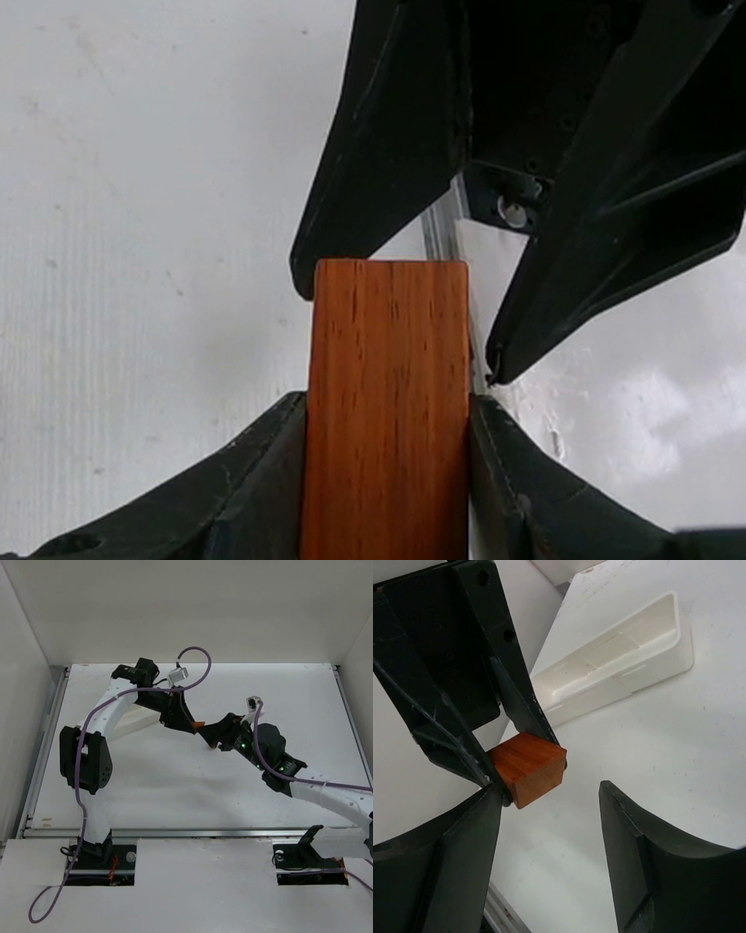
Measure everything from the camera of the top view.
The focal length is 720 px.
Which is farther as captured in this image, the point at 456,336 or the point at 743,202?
the point at 743,202

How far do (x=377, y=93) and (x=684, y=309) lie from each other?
1.974 ft

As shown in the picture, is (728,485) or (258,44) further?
(728,485)

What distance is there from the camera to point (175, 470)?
1.143 ft

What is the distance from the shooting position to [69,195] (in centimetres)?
38.1

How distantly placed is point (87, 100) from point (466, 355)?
13.72 inches

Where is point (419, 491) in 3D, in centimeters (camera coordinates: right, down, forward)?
(0.8, 3.7, 12.2)

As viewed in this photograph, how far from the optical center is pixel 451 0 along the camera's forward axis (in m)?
0.174

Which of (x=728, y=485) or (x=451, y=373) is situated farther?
(x=728, y=485)

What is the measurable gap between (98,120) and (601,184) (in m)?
0.344

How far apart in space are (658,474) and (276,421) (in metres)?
0.508

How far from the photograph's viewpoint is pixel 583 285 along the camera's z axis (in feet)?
0.490

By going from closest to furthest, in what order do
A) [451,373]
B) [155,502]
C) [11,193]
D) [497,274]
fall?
1. [155,502]
2. [451,373]
3. [11,193]
4. [497,274]

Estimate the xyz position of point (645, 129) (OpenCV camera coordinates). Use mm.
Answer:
(51, -28, 133)

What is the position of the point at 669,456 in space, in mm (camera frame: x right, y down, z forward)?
(245, 145, 569)

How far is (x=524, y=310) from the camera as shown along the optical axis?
13.5cm

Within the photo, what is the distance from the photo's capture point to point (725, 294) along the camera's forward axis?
74.1cm

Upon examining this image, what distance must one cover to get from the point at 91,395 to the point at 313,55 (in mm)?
300

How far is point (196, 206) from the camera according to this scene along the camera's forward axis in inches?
16.56

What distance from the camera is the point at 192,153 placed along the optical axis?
1.428 feet

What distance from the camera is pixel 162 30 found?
46.3 cm

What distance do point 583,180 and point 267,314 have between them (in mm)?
300

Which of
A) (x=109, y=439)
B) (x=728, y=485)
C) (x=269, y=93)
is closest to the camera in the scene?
(x=109, y=439)
